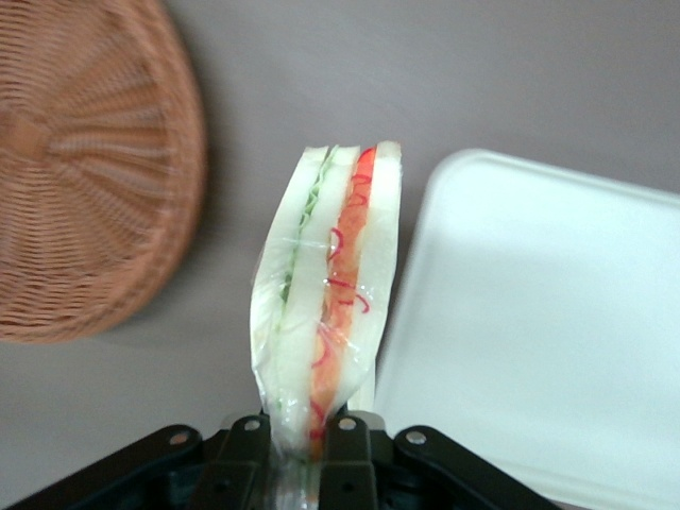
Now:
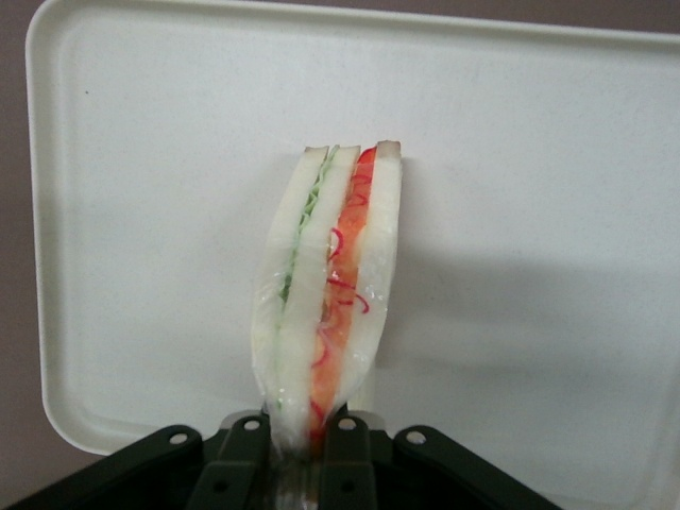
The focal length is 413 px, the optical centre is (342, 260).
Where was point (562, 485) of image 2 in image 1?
out of view
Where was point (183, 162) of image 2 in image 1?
[513, 268]
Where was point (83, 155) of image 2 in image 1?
[437, 253]
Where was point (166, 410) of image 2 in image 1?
[447, 433]
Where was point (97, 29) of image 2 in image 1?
[475, 170]
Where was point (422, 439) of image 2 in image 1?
on the gripper
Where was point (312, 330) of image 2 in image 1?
moved
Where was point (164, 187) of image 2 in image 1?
[494, 283]
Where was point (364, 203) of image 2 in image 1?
moved
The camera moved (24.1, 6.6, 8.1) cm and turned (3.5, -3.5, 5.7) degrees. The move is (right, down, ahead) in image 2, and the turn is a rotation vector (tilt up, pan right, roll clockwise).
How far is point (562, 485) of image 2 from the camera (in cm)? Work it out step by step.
Match in image 1: out of view, so can't triangulate
Depth by eye: about 24.1 cm
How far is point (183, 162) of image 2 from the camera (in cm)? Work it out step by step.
Match in image 1: (513, 268)
Lens distortion: small
Corrected for the turn = (513, 268) rotated by (-3.5, 3.5, -5.7) degrees = (545, 275)
Disparity in x = 545 - 183 = 362 px
Pixels from centre = 545 - 342 = 203 px
Depth = (focal length * move right - pixels from centre * move ahead) / disparity = (413 * 24.1 - 203 * 8.1) / 362 = (9953.3 - 1644.3) / 362 = 8309 / 362 = 23.0 cm
